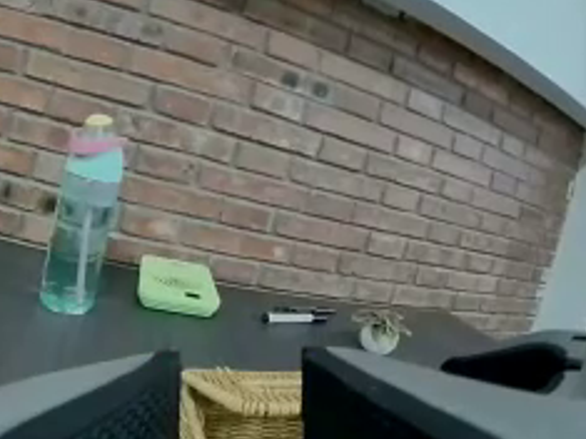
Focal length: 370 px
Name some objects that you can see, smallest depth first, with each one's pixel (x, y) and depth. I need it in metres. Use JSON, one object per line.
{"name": "clear water bottle", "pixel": [86, 213], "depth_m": 0.468}
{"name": "green plastic box", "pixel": [185, 288], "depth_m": 0.607}

